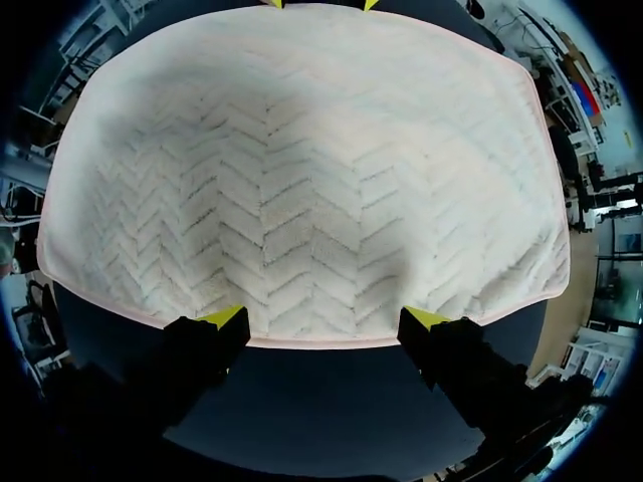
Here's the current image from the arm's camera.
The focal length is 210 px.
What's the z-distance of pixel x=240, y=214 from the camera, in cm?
11.1 centimeters
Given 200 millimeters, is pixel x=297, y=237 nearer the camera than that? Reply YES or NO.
YES
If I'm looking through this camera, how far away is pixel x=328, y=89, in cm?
12.0 centimeters
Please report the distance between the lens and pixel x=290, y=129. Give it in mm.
116 millimeters
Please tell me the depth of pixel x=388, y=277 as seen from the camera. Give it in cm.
11.6 centimeters
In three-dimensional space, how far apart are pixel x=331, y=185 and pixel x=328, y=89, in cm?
7.2 centimeters
